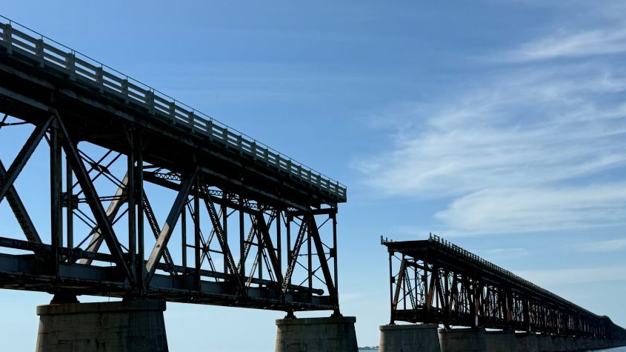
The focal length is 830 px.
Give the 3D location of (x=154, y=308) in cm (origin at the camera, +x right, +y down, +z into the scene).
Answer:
(-678, 567, 3538)

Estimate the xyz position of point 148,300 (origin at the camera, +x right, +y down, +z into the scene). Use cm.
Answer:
(-698, 528, 3512)

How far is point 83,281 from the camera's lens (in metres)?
32.8

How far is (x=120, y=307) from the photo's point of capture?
114ft

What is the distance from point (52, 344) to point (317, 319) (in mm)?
26968

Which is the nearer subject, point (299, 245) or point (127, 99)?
point (127, 99)

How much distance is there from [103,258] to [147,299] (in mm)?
2627

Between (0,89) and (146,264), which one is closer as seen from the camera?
(0,89)

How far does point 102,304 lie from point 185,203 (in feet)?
29.1

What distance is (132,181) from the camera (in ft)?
122

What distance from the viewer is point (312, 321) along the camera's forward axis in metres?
59.0

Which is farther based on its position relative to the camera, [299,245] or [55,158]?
[299,245]

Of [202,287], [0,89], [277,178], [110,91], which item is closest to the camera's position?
[0,89]

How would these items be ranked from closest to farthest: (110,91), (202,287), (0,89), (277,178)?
(0,89) < (110,91) < (202,287) < (277,178)

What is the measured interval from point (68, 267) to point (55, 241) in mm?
1655

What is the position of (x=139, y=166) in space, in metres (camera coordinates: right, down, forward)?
(-8.01, -0.44, 38.44)

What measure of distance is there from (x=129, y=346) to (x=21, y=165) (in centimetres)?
956

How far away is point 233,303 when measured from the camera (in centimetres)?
4960

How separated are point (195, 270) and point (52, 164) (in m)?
13.0

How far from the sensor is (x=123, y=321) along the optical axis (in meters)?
34.5

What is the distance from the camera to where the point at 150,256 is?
128 ft

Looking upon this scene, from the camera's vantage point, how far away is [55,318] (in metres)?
35.0

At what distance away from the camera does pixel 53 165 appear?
31655mm
